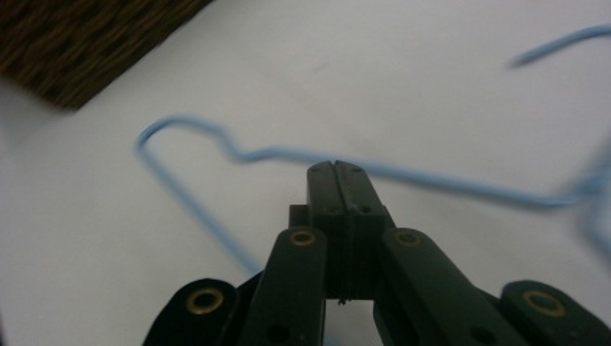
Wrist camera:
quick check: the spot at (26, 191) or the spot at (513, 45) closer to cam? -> spot at (513, 45)
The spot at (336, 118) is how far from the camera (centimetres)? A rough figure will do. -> 17
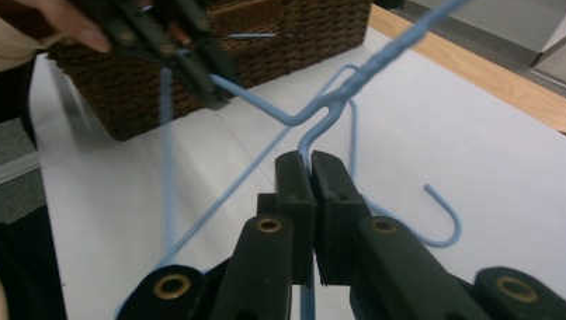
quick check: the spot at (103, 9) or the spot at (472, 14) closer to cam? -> spot at (103, 9)
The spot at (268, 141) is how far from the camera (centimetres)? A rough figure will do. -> 34
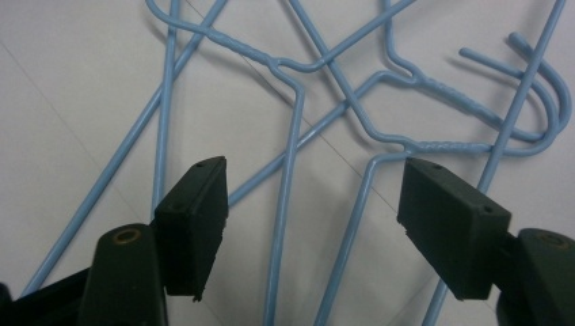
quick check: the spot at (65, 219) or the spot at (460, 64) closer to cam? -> spot at (65, 219)
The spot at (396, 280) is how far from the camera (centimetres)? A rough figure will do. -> 13
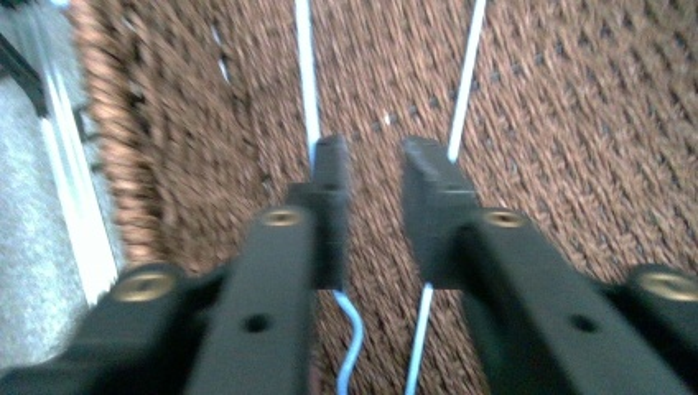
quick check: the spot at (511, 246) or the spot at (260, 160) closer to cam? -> spot at (511, 246)
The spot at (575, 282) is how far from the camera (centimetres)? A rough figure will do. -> 6
